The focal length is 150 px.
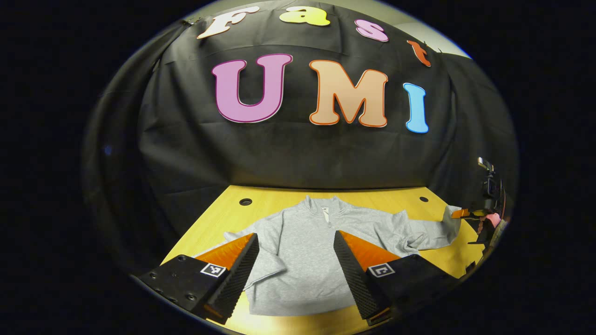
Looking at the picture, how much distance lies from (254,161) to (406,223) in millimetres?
613

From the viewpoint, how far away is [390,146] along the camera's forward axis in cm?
53.5

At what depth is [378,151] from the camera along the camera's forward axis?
55.2cm

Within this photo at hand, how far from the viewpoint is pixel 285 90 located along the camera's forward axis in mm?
457

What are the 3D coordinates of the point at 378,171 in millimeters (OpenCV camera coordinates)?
(354, 7, 584)

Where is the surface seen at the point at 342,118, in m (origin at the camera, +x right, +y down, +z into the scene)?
(0.167, -0.219, 0.510)

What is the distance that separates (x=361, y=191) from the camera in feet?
2.056

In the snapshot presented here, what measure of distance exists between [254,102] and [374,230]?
0.623 meters

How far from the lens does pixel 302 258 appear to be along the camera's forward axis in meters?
0.290

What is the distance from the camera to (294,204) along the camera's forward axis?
0.544 meters

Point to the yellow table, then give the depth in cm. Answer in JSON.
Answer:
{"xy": [372, 197], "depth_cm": 57.0}

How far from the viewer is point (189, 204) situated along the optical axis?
0.573 meters

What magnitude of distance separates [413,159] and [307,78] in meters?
0.602

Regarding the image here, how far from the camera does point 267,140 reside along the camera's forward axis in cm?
55.0

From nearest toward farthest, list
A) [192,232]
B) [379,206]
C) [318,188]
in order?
[192,232], [379,206], [318,188]

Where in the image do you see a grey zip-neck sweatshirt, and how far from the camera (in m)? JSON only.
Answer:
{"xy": [302, 251], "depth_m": 0.313}

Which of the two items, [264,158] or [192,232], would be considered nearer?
[192,232]

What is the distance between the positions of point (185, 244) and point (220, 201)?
0.267m

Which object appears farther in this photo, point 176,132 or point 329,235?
point 176,132
